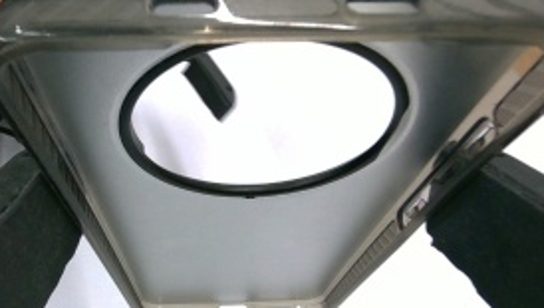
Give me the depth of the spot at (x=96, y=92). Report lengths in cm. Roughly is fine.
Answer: I'd estimate 6 cm.
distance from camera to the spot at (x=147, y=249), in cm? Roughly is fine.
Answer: 10 cm, roughly.
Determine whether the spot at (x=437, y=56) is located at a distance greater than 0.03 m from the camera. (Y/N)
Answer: Y
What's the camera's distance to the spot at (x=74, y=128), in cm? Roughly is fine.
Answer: The depth is 6 cm.
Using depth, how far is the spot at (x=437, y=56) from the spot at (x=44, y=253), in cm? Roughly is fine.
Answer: Straight line: 7 cm.
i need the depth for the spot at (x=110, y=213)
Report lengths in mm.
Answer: About 86 mm from the camera.
